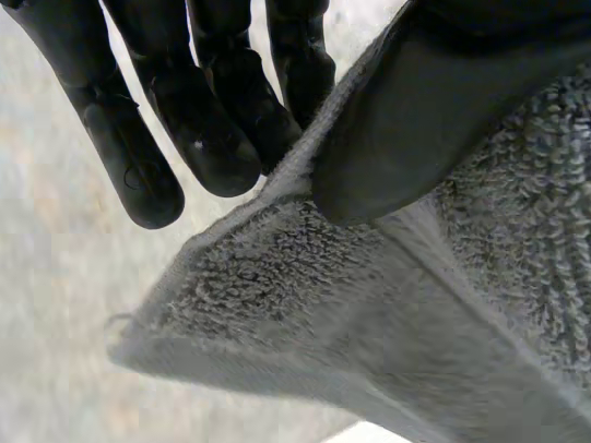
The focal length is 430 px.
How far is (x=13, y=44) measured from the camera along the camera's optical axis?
1.728 ft

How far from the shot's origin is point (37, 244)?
0.514 meters

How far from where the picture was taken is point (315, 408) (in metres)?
0.589

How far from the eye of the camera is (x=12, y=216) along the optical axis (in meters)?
0.509

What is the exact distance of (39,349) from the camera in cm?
50.2

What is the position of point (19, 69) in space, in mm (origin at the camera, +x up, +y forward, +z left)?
(194, 526, 351)

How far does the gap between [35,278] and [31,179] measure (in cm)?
12.4

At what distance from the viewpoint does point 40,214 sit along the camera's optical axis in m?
0.518

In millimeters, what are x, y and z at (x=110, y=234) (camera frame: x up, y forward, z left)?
(-16, 539, 236)

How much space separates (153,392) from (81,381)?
0.087m

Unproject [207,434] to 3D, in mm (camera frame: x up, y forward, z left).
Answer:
(-275, 545, 114)

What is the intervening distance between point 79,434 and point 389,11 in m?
0.757

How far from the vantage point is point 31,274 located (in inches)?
20.00

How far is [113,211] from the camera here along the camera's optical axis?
543 mm

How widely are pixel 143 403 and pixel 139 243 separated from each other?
7.88 inches

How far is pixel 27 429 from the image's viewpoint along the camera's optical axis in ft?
1.603

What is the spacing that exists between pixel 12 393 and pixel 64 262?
0.162 metres

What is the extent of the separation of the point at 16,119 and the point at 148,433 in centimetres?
42.7
